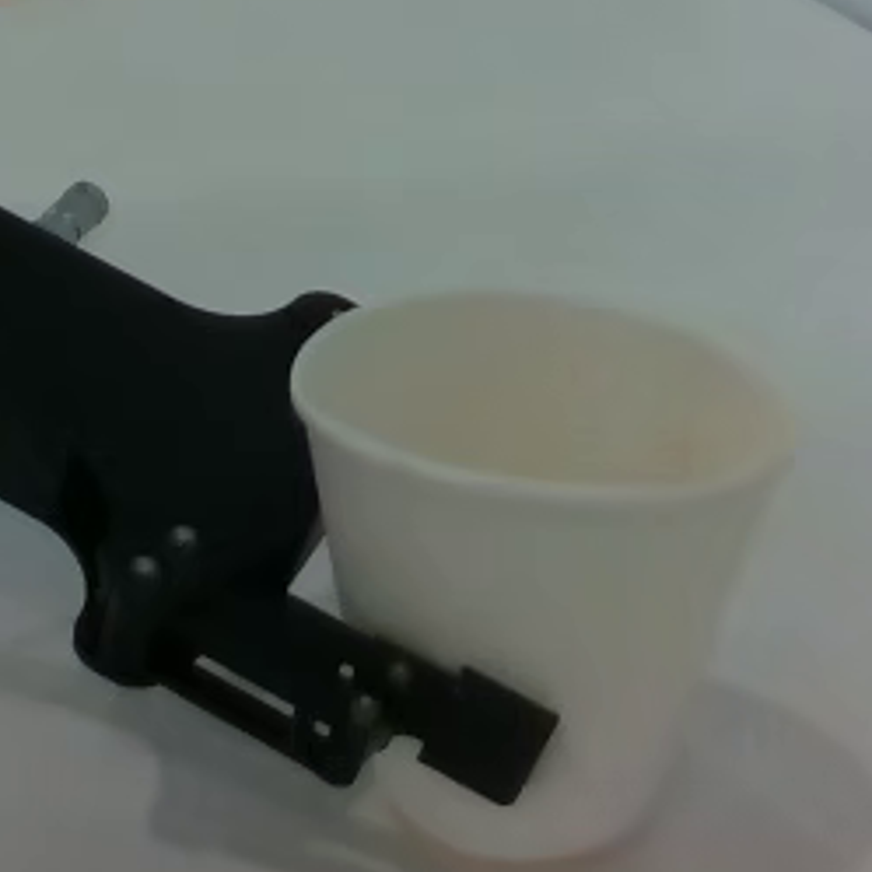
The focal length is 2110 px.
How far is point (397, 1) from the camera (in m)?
0.722
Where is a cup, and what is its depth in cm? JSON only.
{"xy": [544, 499], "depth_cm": 30.6}
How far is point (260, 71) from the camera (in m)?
0.662
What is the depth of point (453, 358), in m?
0.353
